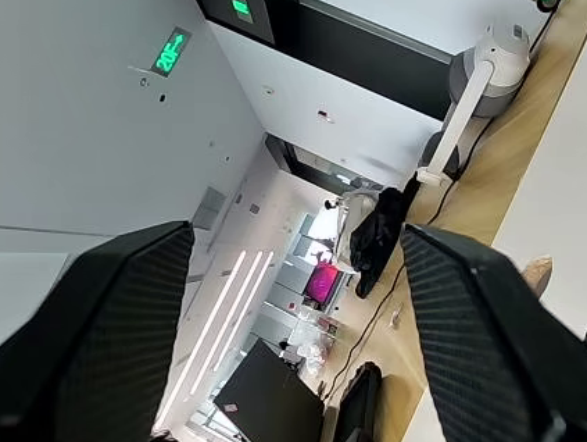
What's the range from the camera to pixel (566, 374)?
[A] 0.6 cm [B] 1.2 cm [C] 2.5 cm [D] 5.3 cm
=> [D]
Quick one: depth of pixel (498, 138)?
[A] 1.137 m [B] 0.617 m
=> [B]
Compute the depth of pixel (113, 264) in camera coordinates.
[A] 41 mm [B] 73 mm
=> [B]
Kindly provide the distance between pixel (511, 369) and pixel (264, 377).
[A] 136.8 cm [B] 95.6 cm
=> [B]
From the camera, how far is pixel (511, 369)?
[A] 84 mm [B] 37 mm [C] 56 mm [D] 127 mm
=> [C]
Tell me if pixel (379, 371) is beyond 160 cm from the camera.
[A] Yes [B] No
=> [B]
